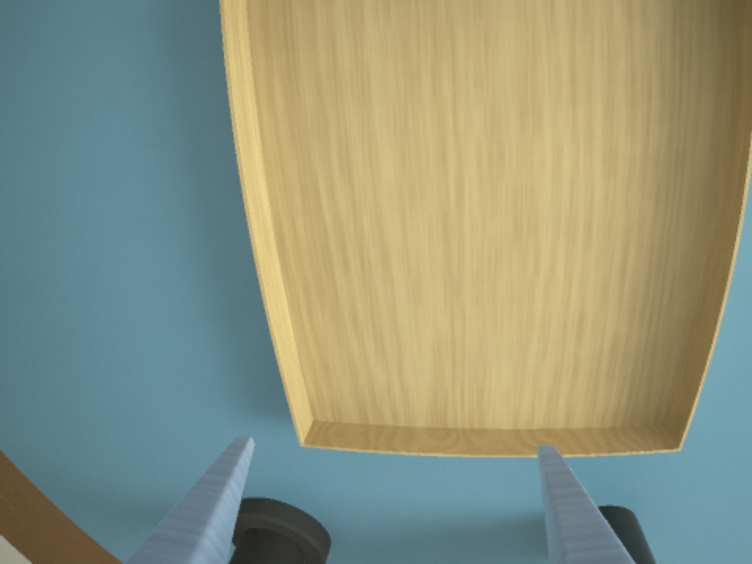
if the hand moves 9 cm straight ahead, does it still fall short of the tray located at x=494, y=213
yes
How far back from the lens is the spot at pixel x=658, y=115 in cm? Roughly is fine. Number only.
19
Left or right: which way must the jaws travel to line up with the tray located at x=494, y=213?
right
